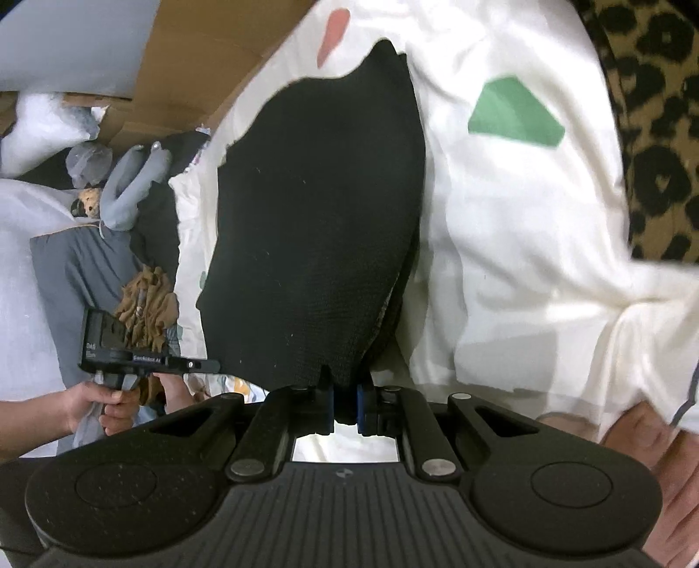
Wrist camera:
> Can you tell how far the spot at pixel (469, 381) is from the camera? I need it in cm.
15.6 cm.
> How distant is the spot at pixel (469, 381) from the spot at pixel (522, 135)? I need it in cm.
13.2 cm.
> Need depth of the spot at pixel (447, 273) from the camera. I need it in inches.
6.8 in.
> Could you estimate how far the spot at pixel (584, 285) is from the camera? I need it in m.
0.112 m.
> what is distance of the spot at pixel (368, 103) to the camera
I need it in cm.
18.4 cm.
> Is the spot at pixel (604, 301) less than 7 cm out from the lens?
No.
